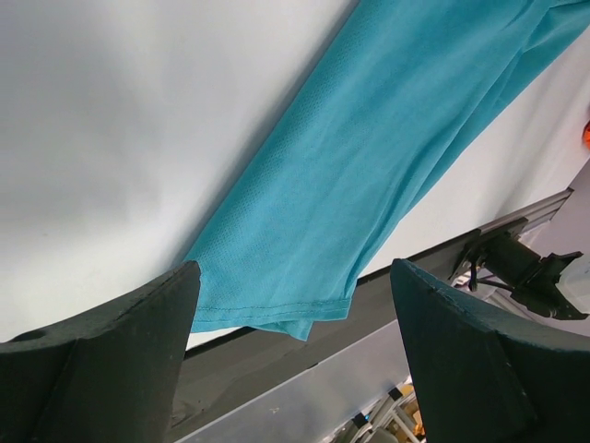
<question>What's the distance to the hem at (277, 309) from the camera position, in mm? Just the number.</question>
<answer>258</answer>
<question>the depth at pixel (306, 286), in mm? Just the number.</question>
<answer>270</answer>
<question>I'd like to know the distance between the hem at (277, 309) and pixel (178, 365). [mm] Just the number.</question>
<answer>138</answer>
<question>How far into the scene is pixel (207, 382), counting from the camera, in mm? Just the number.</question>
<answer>292</answer>
